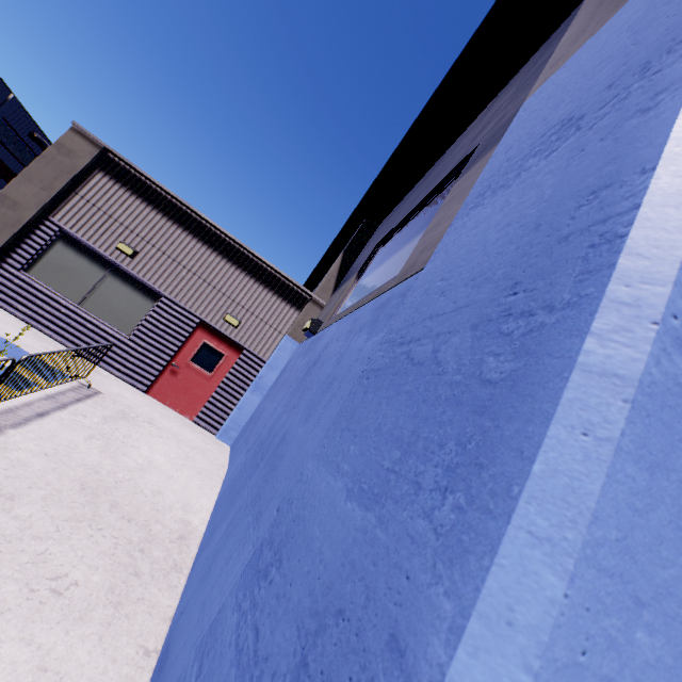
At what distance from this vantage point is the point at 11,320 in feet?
26.4

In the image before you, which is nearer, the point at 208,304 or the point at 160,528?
the point at 160,528

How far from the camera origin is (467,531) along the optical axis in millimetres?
471

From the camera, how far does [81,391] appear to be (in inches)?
250

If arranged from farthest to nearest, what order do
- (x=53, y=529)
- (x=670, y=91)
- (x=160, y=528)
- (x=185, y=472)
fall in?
1. (x=185, y=472)
2. (x=160, y=528)
3. (x=53, y=529)
4. (x=670, y=91)

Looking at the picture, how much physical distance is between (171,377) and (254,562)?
9630 millimetres

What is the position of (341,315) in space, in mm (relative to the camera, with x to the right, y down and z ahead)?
(10, -470, 6402)

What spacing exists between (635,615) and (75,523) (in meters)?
5.17

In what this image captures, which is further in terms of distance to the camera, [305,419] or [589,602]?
[305,419]

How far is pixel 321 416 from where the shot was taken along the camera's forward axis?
11.2 feet

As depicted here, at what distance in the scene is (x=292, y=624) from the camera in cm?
70

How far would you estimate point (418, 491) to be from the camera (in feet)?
2.01

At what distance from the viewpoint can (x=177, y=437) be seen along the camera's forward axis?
7.07 metres

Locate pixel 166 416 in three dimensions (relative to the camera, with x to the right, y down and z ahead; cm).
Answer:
(-427, 184, 836)

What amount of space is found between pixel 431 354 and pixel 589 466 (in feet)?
1.65

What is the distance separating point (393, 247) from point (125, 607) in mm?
6544

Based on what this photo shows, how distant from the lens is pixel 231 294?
10.2 meters

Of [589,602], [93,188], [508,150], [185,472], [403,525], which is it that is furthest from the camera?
[93,188]

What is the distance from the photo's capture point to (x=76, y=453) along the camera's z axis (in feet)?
16.0

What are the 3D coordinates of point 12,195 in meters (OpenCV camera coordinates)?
(-8.43, -3.73, 8.74)

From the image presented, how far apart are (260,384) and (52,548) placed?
657 cm

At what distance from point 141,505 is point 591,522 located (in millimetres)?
5726

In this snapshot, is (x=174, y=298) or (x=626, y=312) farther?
(x=174, y=298)
